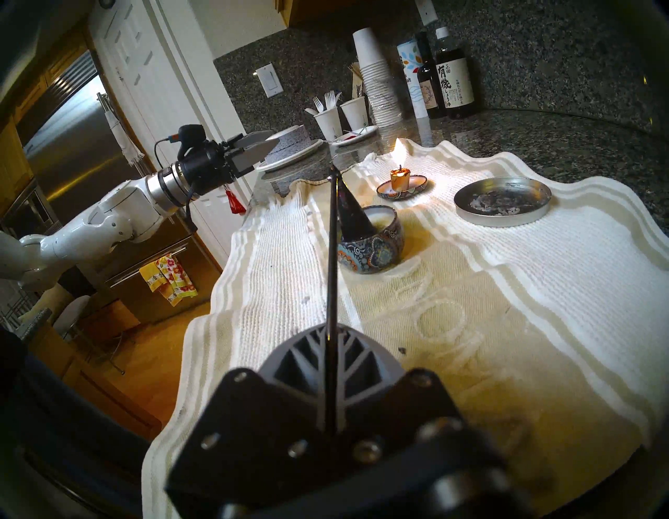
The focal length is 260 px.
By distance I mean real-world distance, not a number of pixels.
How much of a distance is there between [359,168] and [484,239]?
0.32 m

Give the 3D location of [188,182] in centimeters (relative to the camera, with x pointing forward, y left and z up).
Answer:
(40.2, 23.6, 12.4)

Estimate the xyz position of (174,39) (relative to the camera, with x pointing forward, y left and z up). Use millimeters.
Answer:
(854, 651, 913)

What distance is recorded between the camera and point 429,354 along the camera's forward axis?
13.0 centimetres

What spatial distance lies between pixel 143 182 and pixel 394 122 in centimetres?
72.1

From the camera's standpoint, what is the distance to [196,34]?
81.5 centimetres

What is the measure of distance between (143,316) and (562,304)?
104.40 inches

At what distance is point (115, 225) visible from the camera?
0.38 m

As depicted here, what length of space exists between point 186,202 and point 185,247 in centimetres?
167.2

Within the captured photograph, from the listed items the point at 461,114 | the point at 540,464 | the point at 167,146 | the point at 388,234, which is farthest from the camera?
the point at 167,146

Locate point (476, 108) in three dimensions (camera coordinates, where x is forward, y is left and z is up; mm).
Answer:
(577, -369, 375)

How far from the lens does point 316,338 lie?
11.0 centimetres

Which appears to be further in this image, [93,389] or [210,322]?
[93,389]

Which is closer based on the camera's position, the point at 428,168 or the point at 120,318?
the point at 428,168

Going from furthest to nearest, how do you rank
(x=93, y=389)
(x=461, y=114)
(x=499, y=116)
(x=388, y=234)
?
(x=93, y=389) → (x=461, y=114) → (x=499, y=116) → (x=388, y=234)

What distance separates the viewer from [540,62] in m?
0.34

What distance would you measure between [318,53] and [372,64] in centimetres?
33.7

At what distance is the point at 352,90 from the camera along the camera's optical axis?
97.7 cm

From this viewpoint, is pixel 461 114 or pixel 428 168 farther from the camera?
pixel 461 114

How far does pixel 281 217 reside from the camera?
40.5 centimetres

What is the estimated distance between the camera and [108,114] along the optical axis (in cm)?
132.7

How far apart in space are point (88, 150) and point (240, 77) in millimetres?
1458

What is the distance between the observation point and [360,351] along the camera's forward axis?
3.92 inches
